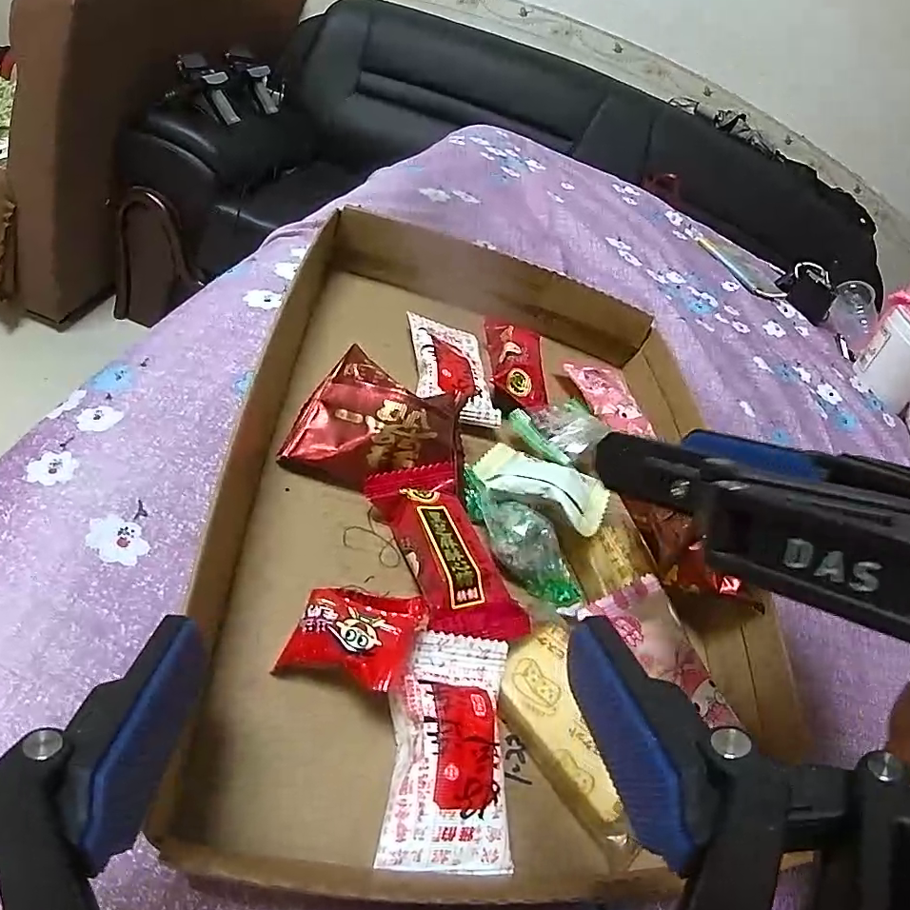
1. Does the red candy packet at pixel (358, 635) fit in 2.7 inches of space side to side? Answer yes or no.
yes
2. what is distance between the dark red pouch at pixel (363, 421) and the black sofa at pixel (467, 73)
Roughly is fine.
around 60 inches
3. How far back from the lens is the long white-and-red packet at pixel (448, 768)? Roughly is fine.
around 5 inches
4. The plastic cup at pixel (853, 302) is how far from the camera? Roughly is fine.
around 22 inches
